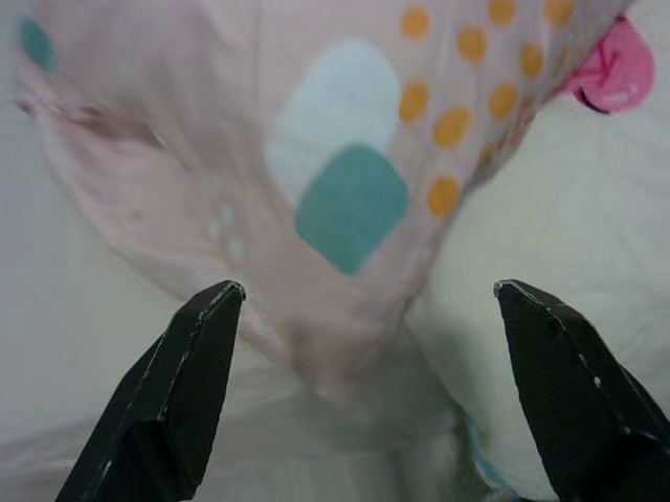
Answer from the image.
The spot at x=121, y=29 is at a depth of 0.24 m.
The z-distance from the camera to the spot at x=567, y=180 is 0.23 m.
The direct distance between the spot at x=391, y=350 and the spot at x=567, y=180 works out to 0.14 m.
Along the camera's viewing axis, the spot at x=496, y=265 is 0.23 m out.
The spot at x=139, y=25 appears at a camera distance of 0.23 m.
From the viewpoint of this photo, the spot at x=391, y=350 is 0.26 m away.
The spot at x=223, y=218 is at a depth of 0.23 m.
